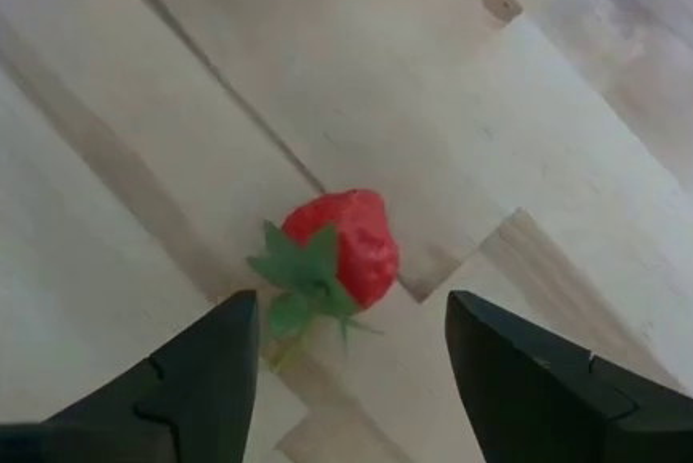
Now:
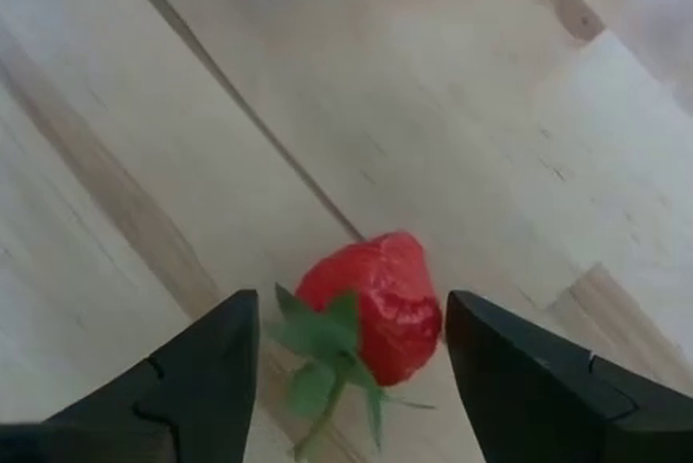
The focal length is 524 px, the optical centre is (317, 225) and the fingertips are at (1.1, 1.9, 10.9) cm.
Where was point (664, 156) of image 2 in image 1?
[571, 117]
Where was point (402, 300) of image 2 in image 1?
[370, 241]
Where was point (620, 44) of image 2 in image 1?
[533, 25]
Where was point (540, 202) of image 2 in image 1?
[472, 157]
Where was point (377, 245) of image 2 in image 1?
[348, 197]
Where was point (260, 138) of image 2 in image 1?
[232, 104]
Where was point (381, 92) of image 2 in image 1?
[338, 64]
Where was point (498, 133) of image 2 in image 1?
[437, 99]
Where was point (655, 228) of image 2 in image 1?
[565, 176]
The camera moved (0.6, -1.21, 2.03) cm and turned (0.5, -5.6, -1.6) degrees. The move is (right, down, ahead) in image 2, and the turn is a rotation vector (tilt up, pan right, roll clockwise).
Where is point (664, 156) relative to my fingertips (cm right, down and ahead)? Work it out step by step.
Same point in image 1: (571, 117)
Lens distortion: small
Without the rotation = (571, 117) rotated by (-0.5, 5.6, 1.6) degrees = (640, 124)
Shift in y = 124 - 156 = -32 px
Pixels from centre = 124 - 225 = -101 px
Depth = (focal length * move down - pixels from centre * move ahead) / shift = (524 * (-1.21) - (-101) * 2.03) / (-32) = (-634.04 - (-205.03)) / (-32) = -429.01 / (-32) = 13.4 cm
Right of the camera = (x - centre x) * depth / focal length = (664 - 317) * 13.4 / 524 = 8.9 cm
Down from the camera = (y - centre y) * depth / focal length = (156 - 225) * 13.4 / 524 = -1.8 cm
Offset = (right, down, depth) - fingertips = (8.9, -1.8, 13.4) - (1.1, 1.9, 10.9) = (7.8, -3.7, 2.5) cm
Would the fingertips close on that exact spot? no
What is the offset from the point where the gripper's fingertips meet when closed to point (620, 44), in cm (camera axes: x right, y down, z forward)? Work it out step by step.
Same point in image 1: (533, 25)
Lens distortion: small, but the parallax is too slight for a reliable depth
Estimated depth: about 13.6 cm
Right of the camera: about 8.0 cm
Down from the camera: about -4.8 cm
Offset = (right, down, depth) - fingertips = (8.0, -4.8, 13.6) - (1.1, 1.9, 10.9) = (6.9, -6.7, 2.7) cm
Would the fingertips close on that exact spot? no
